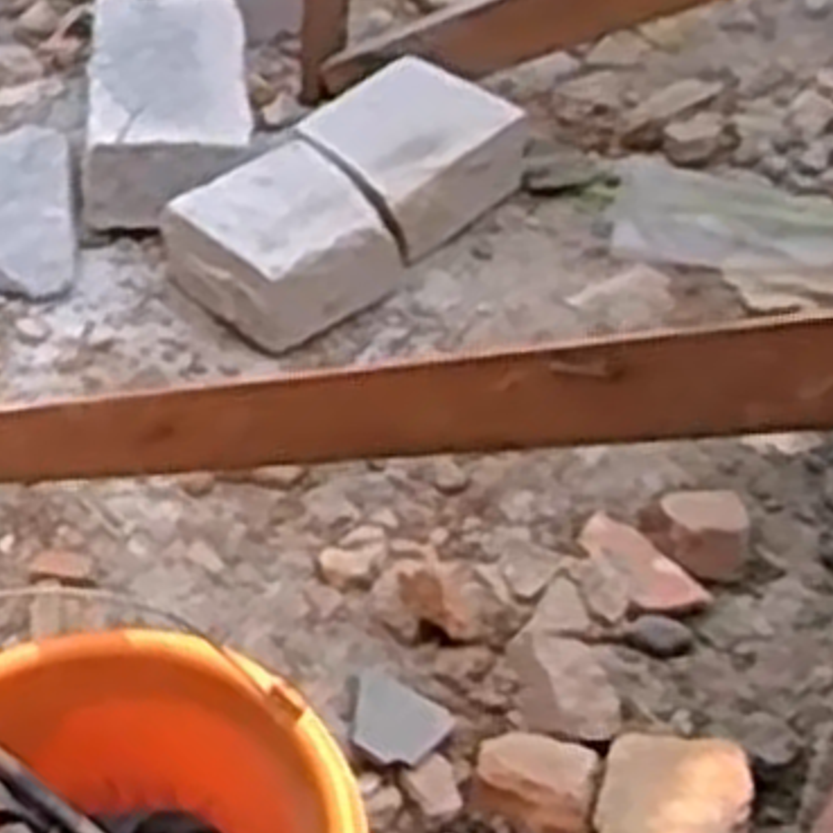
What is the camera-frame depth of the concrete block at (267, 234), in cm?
130.4
